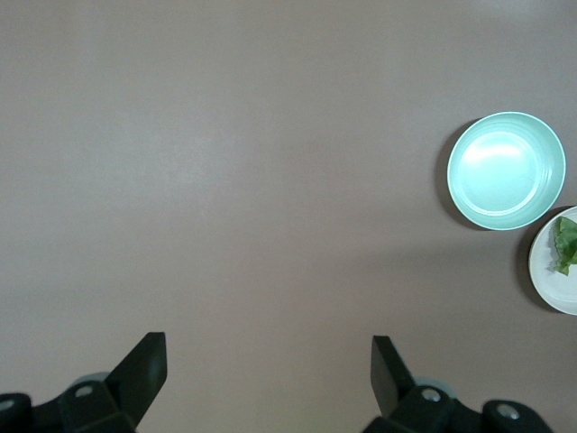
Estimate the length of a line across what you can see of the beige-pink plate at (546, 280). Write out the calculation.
True span ≈ 15.6 cm
Opposite edges: (552, 218), (552, 306)
Apparent span = 306 − 218 = 88 px
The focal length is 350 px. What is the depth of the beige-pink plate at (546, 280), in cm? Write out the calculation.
Depth = focal length × true span / apparent span = 350 × 15.6 / 88 = 62.0 cm
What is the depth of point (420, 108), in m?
0.599
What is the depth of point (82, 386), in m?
0.105
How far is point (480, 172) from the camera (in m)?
0.602
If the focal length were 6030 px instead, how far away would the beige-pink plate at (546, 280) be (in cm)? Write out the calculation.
Depth = focal length × true span / apparent span = 6030 × 15.6 / 88 = 1069.0 cm
